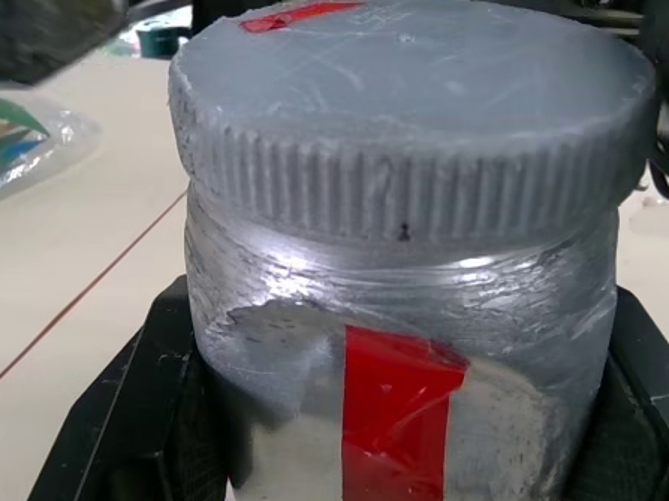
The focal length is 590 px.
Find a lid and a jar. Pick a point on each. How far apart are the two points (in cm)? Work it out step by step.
Lid: pixel (331, 74), depth ≈ 5.9 cm
Jar: pixel (431, 298), depth ≈ 5.4 cm
Gap in the image plane ≈ 2.4 cm
Depth gap = 5.9 - 5.4 = 0.5 cm
Straight-line distance = √(gap in the image plane² + depth gap²) = √(2.4² + 0.5²) = 2.5 cm
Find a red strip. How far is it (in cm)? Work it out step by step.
Position in the image: (401, 380)
Edges: (342, 457), (443, 462)
Span in pixels = √((443 - 342)² + (462 - 457)²) = 101 px
Physical span ≈ 1.0 cm
Depth = focal length · physical span / span in pixels = 590 · 1.0 / 101 = 5.8 cm
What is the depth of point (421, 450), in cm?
6.0
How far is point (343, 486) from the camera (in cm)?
6.5
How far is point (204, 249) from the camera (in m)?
0.06
